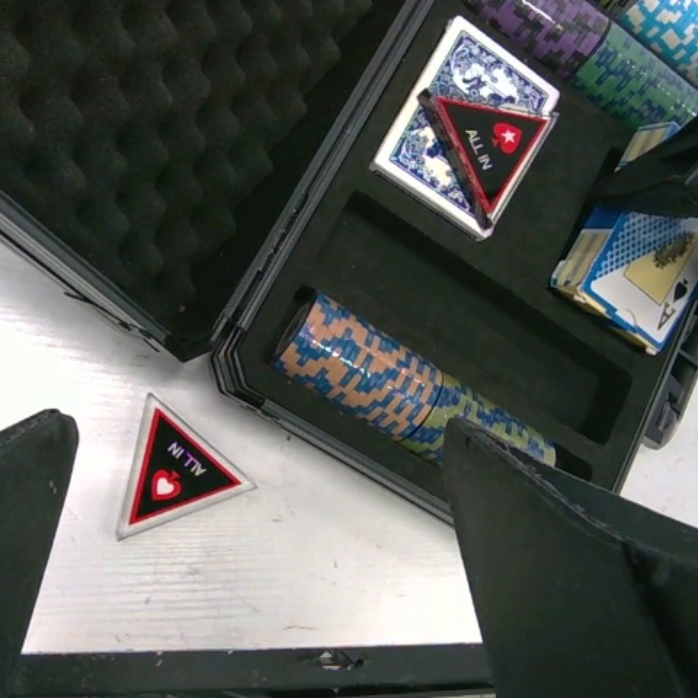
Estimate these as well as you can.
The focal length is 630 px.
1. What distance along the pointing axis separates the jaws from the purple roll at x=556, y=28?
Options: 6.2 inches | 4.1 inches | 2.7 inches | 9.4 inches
9.4 inches
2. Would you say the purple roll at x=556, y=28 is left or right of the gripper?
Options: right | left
right
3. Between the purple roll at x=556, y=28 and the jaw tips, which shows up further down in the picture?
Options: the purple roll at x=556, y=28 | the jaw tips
the jaw tips
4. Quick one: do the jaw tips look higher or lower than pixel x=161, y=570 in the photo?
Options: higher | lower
higher
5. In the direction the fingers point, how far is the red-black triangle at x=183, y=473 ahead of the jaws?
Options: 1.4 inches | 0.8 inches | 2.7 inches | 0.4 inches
2.7 inches
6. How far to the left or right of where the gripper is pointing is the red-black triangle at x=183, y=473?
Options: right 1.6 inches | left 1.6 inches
left 1.6 inches
